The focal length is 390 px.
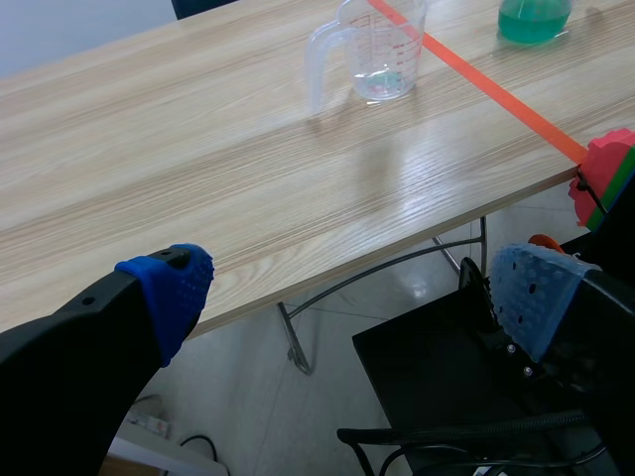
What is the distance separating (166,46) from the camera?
61.1 centimetres

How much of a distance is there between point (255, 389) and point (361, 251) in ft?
2.665

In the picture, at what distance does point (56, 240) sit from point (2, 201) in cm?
11.7

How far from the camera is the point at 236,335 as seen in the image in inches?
43.95

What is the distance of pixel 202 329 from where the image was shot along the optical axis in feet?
1.001

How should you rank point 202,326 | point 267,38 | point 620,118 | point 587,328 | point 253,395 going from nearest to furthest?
point 587,328 < point 202,326 < point 620,118 < point 267,38 < point 253,395

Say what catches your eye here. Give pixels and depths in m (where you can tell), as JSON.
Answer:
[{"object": "clear cup", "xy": [372, 51]}, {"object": "green cup", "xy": [534, 19], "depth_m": 0.439}]

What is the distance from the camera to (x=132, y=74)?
57.0 centimetres

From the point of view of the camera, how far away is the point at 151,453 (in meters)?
0.603

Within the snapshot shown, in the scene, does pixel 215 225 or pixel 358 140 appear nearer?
pixel 215 225

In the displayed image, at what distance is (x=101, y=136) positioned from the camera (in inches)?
19.02

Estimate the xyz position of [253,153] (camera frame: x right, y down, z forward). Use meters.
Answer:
(-0.071, -0.099, 0.417)

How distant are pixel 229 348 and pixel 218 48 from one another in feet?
2.586

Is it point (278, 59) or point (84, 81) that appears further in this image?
point (84, 81)

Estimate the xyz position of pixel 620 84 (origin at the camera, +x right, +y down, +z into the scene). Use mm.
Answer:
(307, -165, 395)

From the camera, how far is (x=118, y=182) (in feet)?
1.384

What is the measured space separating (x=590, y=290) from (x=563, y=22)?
0.507 metres

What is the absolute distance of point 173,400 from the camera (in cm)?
103.7
